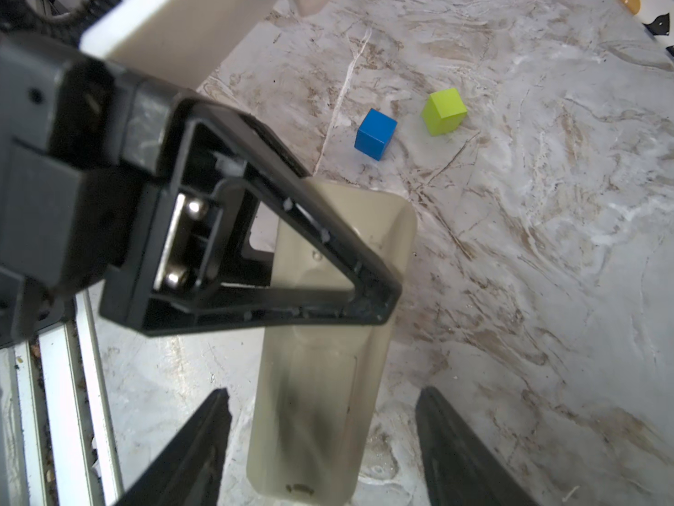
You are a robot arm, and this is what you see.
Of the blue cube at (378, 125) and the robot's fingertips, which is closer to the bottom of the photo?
the robot's fingertips
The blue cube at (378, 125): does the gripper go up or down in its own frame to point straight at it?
up
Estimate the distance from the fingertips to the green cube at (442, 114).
about 29.3 cm
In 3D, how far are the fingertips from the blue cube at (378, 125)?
about 25.8 cm
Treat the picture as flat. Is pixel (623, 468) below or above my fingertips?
below
